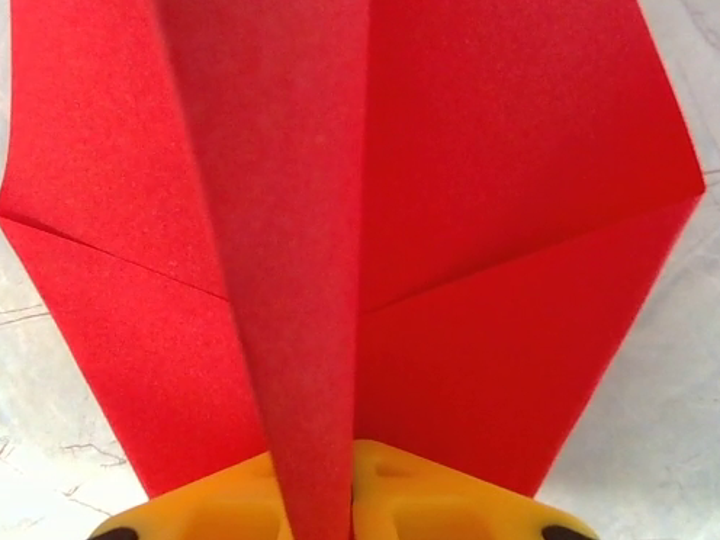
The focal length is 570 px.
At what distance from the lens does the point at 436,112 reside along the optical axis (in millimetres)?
76

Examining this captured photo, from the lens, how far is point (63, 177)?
0.267 ft

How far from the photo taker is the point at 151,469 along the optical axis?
96 millimetres

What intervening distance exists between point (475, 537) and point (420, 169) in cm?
4.7

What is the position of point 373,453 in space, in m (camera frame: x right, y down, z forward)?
(0.002, 0.026, 0.082)

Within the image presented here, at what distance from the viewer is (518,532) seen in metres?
0.063

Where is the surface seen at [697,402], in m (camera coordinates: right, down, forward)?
(0.049, 0.019, 0.086)

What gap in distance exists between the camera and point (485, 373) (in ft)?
0.281

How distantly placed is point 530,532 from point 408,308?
0.033 m

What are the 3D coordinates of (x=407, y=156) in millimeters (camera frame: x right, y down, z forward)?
(6, -16, 78)

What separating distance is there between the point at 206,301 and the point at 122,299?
13 mm

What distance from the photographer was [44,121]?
0.079m

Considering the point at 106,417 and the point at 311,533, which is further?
the point at 106,417

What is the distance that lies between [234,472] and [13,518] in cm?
5.9

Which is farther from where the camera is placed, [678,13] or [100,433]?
[100,433]

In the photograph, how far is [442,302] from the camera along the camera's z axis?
83 mm

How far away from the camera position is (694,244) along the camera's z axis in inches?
3.12

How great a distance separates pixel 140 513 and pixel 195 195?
43mm

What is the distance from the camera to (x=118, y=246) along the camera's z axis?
8.4 cm

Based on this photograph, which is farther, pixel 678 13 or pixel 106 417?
pixel 106 417
